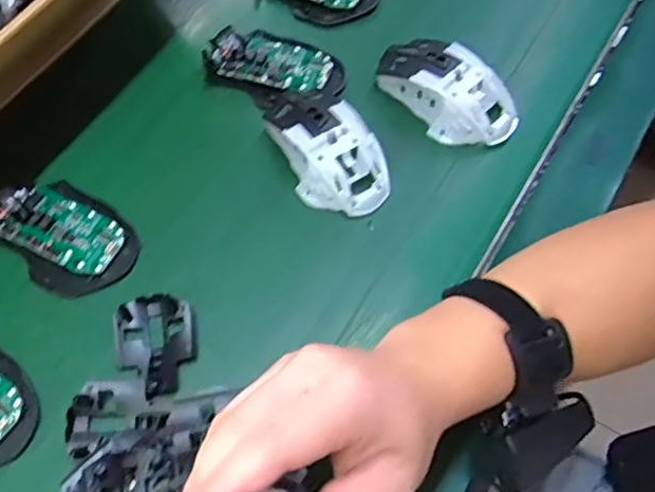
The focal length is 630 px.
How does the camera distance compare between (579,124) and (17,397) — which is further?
(579,124)

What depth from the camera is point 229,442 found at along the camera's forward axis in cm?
24.9

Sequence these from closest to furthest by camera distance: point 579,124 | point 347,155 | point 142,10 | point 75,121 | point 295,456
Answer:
point 295,456 < point 347,155 < point 579,124 < point 142,10 < point 75,121

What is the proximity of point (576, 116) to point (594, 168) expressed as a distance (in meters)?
0.051

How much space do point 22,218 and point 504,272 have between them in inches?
12.99

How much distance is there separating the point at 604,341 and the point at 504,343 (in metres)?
0.081

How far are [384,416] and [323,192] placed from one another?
0.218m

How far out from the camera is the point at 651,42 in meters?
0.536

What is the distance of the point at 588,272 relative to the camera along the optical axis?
0.374 m

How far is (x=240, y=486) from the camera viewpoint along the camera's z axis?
0.234 m

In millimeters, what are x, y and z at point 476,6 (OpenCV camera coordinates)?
(163, -264, 719)

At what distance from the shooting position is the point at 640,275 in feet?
1.197

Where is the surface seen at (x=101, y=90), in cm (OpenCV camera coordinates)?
(-23.6, -16.2, 63.6)

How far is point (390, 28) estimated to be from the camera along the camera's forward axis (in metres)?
0.783

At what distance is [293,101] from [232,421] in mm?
283

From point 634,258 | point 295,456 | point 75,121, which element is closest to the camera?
point 295,456

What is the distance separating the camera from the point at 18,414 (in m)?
0.370

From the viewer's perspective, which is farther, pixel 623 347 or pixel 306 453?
pixel 623 347

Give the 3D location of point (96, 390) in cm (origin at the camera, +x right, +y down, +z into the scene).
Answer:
(-14.4, 9.0, 37.4)

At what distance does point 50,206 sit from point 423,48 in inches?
12.07

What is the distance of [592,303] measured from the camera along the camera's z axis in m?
0.370

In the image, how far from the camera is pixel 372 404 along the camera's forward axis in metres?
0.258

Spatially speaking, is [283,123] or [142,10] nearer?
[283,123]
